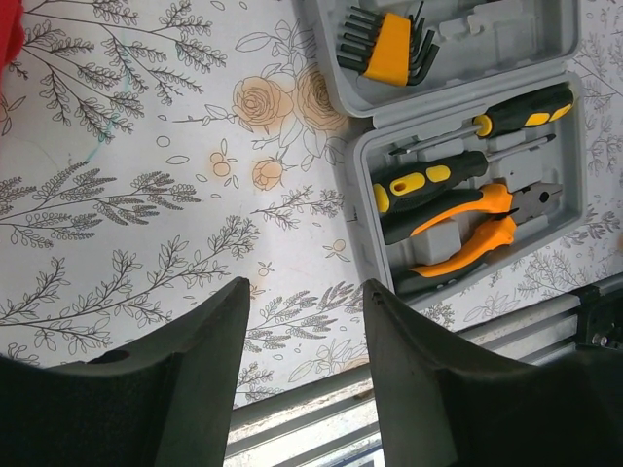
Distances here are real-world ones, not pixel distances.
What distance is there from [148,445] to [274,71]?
192mm

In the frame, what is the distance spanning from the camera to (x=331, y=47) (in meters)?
0.195

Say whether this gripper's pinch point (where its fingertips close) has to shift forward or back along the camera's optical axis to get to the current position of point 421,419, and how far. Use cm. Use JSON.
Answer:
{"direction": "back", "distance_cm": 7.6}

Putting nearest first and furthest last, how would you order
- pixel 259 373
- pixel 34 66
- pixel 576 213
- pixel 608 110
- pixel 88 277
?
1. pixel 34 66
2. pixel 88 277
3. pixel 259 373
4. pixel 576 213
5. pixel 608 110

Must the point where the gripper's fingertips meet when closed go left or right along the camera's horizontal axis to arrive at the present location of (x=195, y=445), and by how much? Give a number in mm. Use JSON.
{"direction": "left", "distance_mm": 22}

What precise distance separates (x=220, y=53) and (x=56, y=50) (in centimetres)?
7.3

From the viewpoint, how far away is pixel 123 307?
0.197 meters

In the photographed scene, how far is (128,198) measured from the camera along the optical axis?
18.9 centimetres

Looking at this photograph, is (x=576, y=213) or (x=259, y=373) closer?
(x=259, y=373)

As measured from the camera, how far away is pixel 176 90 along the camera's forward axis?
189 millimetres

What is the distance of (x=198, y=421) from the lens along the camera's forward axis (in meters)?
0.084

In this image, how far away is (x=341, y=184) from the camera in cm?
23.5

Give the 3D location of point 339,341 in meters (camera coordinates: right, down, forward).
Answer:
(0.017, 0.070, 0.256)

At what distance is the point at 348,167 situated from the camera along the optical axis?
22.2 centimetres

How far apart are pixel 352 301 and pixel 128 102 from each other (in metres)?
0.174

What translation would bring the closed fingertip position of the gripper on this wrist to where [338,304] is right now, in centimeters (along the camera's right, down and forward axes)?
(2.0, 2.5, 10.1)

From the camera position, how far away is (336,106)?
20.9 centimetres

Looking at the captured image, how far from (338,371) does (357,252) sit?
8.4 cm

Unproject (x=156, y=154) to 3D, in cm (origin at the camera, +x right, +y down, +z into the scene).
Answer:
(-8.0, -4.3, 19.1)

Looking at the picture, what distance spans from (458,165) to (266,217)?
4.94 inches

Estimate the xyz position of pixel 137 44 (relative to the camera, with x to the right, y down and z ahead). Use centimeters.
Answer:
(-8.4, -9.3, 17.9)

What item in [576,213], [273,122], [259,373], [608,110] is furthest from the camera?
[608,110]

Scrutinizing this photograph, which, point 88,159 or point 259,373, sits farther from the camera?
point 259,373

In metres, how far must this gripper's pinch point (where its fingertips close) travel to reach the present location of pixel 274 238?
0.080

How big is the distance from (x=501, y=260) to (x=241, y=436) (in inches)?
8.43

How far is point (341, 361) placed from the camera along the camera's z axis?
26.0 cm

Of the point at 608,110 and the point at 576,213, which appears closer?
the point at 576,213
